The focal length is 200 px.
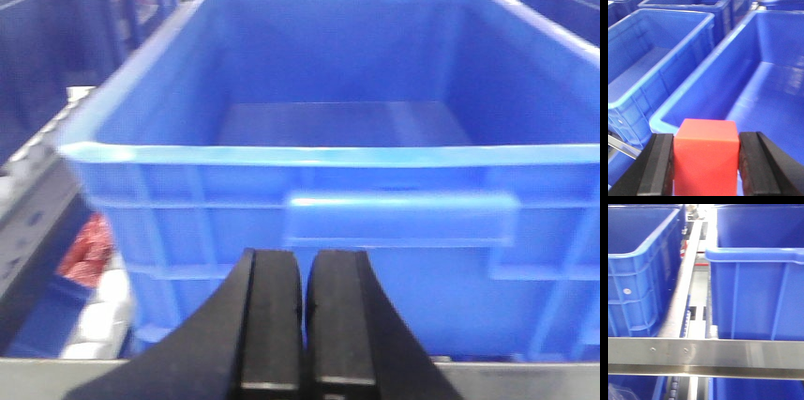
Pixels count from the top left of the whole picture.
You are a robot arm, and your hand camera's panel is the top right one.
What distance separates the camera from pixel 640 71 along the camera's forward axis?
733 mm

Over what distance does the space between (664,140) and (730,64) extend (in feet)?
1.453

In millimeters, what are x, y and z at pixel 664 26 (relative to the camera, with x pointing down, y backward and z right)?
(-266, -744, -153)

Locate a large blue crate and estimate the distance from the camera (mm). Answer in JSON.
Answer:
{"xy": [787, 98], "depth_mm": 541}

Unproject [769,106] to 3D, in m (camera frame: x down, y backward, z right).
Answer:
(0.021, -0.532, 0.166)

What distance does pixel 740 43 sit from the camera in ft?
1.781

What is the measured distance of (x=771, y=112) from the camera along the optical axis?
514 mm

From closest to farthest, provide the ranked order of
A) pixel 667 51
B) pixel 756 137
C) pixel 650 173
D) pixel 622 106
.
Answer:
pixel 650 173 → pixel 756 137 → pixel 622 106 → pixel 667 51

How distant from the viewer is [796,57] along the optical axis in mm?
605

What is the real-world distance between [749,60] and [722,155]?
564 mm

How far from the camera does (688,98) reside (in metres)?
0.395

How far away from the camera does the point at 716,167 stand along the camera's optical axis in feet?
0.350

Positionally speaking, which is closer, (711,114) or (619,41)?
(711,114)

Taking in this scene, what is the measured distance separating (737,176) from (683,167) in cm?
3.0

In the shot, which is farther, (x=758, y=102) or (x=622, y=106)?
(x=758, y=102)

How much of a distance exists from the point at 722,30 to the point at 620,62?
0.377 metres

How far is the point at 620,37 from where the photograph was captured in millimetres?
694

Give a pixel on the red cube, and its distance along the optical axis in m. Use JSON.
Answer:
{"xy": [706, 156], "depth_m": 0.105}

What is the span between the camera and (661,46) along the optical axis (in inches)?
32.54
